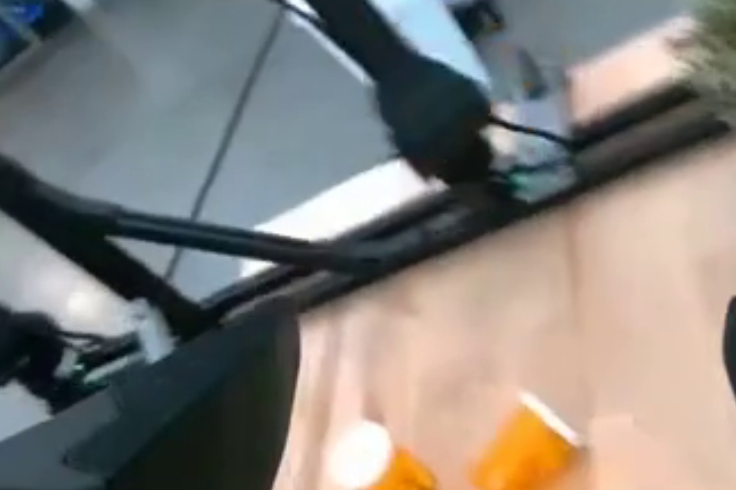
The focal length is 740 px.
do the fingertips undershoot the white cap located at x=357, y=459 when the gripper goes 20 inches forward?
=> No.
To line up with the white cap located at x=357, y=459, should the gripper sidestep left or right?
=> Left.
